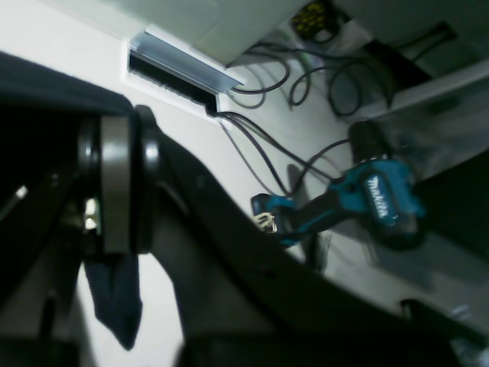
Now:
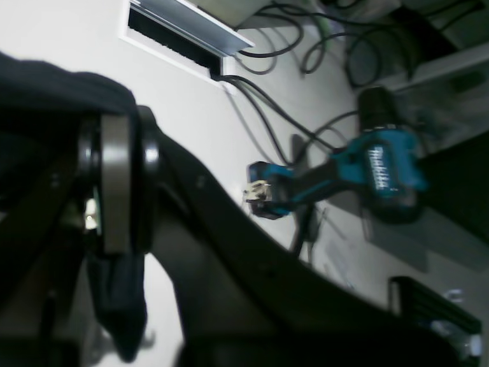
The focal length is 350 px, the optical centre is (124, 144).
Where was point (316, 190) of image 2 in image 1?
[320, 220]
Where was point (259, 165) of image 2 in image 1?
[261, 198]
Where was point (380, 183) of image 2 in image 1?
[382, 212]
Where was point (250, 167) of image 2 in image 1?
[253, 199]
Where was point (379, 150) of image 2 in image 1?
[375, 180]
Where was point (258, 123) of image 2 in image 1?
[256, 156]
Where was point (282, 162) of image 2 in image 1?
[282, 192]
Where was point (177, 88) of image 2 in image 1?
[177, 127]
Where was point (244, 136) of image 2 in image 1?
[244, 170]
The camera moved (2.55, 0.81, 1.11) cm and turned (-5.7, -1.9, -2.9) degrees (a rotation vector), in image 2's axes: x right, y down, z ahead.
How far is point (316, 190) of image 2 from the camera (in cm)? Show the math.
Match in image 1: (320, 220)
Lens distortion: small
Corrected for the turn = (320, 220) rotated by (5.7, 1.9, 2.9) degrees = (329, 195)
Shift in x = 329 − 316 = 13 px
Pixels from centre = 329 − 124 = 205 px
Depth = (focal length × move right − pixels from centre × move ahead) ÷ shift = (350 × 2.55 − 205 × 1.11) ÷ 13 = (892.5 − 227.55) ÷ 13 = 664.95 ÷ 13 = 51.2 cm
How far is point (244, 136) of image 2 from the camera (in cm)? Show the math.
Match in image 1: (244, 170)
Lens distortion: small
Corrected for the turn = (244, 170) rotated by (5.7, 1.9, 2.9) degrees = (256, 142)
Shift in x = 256 − 244 = 12 px
Pixels from centre = 256 − 124 = 132 px
Depth = (focal length × move right − pixels from centre × move ahead) ÷ shift = (350 × 2.55 − 132 × 1.11) ÷ 12 = (892.5 − 146.52) ÷ 12 = 745.98 ÷ 12 = 62.2 cm
